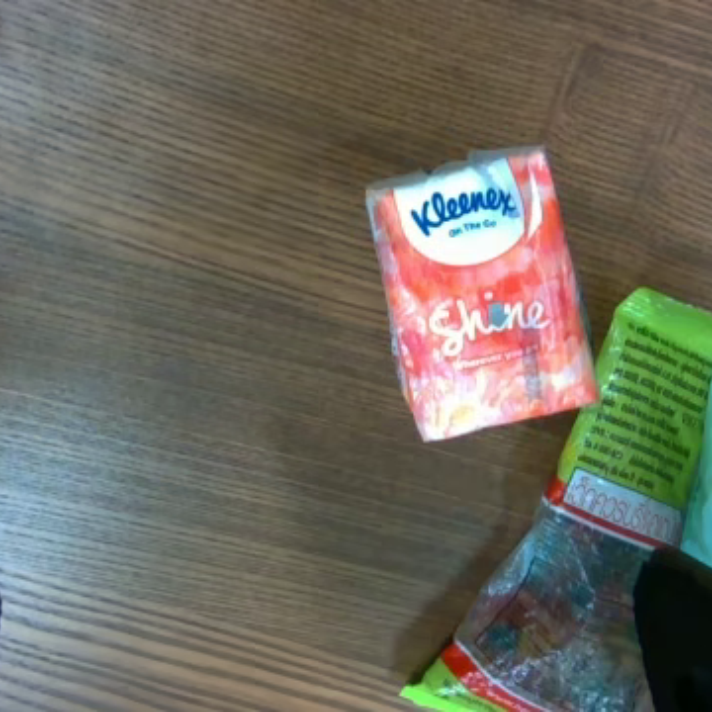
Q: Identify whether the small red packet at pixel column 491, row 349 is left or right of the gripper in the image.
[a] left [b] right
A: [b]
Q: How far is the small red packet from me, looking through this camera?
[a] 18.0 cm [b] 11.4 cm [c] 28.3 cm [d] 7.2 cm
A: [a]
